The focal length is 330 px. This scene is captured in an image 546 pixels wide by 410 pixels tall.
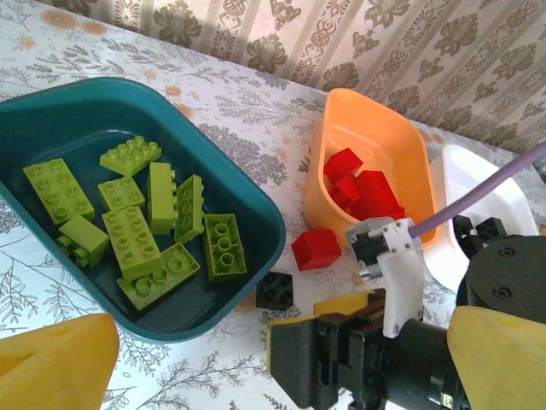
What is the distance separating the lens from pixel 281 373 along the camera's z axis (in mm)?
232

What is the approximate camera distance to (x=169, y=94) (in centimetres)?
43.5

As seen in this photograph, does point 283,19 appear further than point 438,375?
Yes

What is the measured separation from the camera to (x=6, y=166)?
275 millimetres

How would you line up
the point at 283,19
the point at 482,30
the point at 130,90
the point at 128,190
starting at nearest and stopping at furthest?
the point at 128,190, the point at 130,90, the point at 283,19, the point at 482,30

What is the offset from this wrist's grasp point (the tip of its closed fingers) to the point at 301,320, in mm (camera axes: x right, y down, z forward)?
(16, 44, 131)

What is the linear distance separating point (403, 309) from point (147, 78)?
41.0 cm

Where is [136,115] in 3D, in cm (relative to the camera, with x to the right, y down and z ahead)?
(-14.6, -9.4, 34.8)

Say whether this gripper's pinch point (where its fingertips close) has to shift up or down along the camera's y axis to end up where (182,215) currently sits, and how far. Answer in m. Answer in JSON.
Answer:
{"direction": "up", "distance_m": 0.024}

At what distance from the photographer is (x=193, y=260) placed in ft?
0.99

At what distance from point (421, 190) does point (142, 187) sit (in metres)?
0.34

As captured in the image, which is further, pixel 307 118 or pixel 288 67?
pixel 288 67

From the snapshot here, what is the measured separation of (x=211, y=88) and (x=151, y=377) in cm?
37.0

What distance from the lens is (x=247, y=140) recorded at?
1.453ft

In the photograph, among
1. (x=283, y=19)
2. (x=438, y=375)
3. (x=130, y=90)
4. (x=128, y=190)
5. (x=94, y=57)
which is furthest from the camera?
(x=283, y=19)

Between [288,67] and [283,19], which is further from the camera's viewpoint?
[288,67]

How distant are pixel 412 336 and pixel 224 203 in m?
0.22

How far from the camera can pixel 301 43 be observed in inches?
20.77

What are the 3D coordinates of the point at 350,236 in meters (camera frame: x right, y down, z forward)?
(0.052, 0.022, 0.235)

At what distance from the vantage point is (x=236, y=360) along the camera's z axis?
28.7cm

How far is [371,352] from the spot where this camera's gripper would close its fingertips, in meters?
0.13

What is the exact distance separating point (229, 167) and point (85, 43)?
0.29m

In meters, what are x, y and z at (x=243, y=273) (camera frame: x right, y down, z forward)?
(-0.029, 0.062, 0.303)

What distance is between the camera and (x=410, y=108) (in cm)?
65.4

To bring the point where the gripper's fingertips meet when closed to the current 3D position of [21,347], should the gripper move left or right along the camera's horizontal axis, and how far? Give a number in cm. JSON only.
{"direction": "left", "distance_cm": 5.8}

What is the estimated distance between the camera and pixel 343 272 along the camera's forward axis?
0.38 meters

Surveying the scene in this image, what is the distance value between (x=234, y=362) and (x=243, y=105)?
1.119 ft
